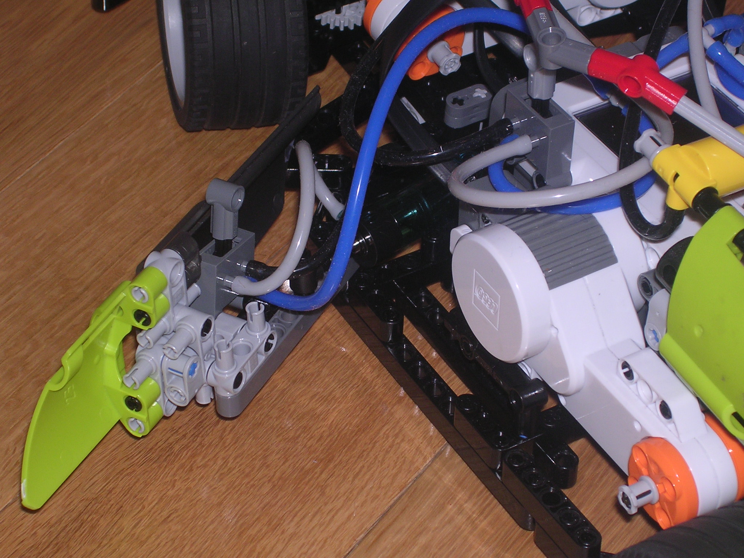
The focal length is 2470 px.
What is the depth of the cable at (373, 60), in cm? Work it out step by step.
Edges: (348, 144), (518, 16)
Real size ≈ 6.0 cm
Size in the image = √((518 - 348)² + (144 - 16)²) = 213 px
Depth = focal length · real size / size in the image = 2470 · 6.0 / 213 = 69.6 cm
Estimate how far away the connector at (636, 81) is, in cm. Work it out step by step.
Edges: (594, 51), (679, 99)
Real size ≈ 2.5 cm
Size in the image = √((679 - 594)² + (99 - 51)²) = 98 px
Depth = focal length · real size / size in the image = 2470 · 2.5 / 98 = 63.0 cm
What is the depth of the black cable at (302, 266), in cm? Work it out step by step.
Edges: (245, 273), (340, 230)
Real size ≈ 2.9 cm
Size in the image = √((340 - 245)² + (273 - 230)²) = 104 px
Depth = focal length · real size / size in the image = 2470 · 2.9 / 104 = 68.9 cm
